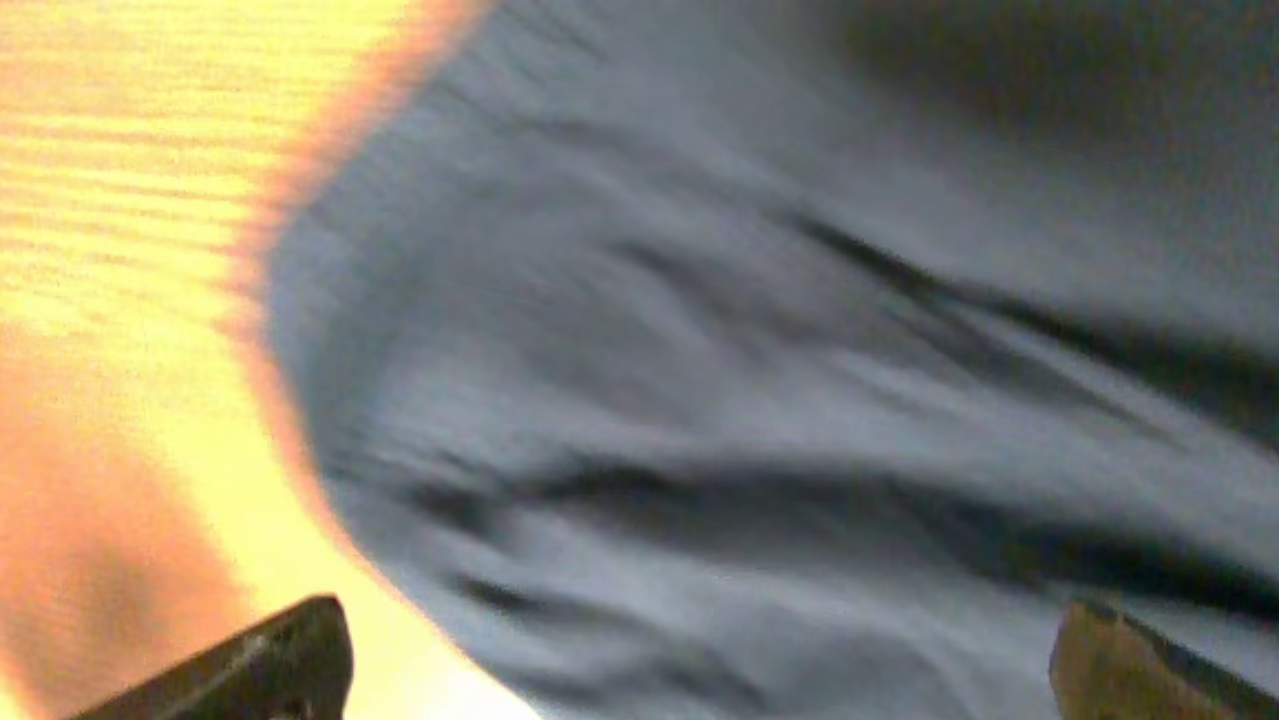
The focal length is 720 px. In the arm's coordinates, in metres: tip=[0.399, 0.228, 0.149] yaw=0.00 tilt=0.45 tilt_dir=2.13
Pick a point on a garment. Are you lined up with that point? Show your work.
Garment: at (840, 330)
Spot straight below the gripper: (813, 472)
Error right in the image ≈ 0.009 m
Error up in the image ≈ 0.049 m
Image right, in the arm's axes = (cos(yaw), sin(yaw)) = (cos(0.00), sin(0.00)) = (1.000, 0.000)
Image up, in the arm's axes = (-sin(yaw), cos(yaw)) = (0.000, 1.000)
Move = error right * image right + error up * image up = 0.009 * (1.000, 0.000) + 0.049 * (0.000, 1.000) = (0.009, 0.049) m
Goal = tip + move = (0.399, 0.228) + (0.009, 0.049) = (0.408, 0.277) m
Distance to move = sqrt(0.009^2 + 0.049^2) = 0.050 m
Lined up (within 0.02 m)? 0.050 >= 0.02, so no
